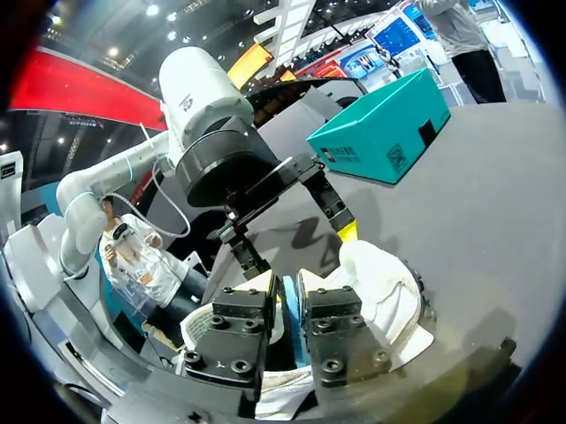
Operator: Report the depth value at the spot at 150,123.
(A) 642.1 cm
(B) 446.8 cm
Robot: (B) 446.8 cm
Operator: Could you estimate how far the spot at 415,131 is from the camera?
(A) 29.7 cm
(B) 59.4 cm
Robot: (A) 29.7 cm
Operator: Estimate the distance from the camera to the spot at 374,170.
(A) 35.6 cm
(B) 53.4 cm
Robot: (A) 35.6 cm
Operator: In this image, which is closer: the spot at 242,66 or the spot at 221,199?
(A) the spot at 221,199
(B) the spot at 242,66
Robot: (A) the spot at 221,199
Operator: Depth estimate for the spot at 199,281, please.
(A) 52.1 cm
(B) 110.9 cm
Robot: (B) 110.9 cm
Operator: Find the distance between the spot at 187,61 and the camera.
(A) 3.8 cm
(B) 6.4 cm
(C) 10.6 cm
(D) 17.7 cm
Robot: (D) 17.7 cm
Operator: How far is the spot at 415,131 from the spot at 242,66?
(A) 297.8 cm
(B) 437.6 cm
(C) 944.8 cm
(D) 643.0 cm
Robot: (D) 643.0 cm
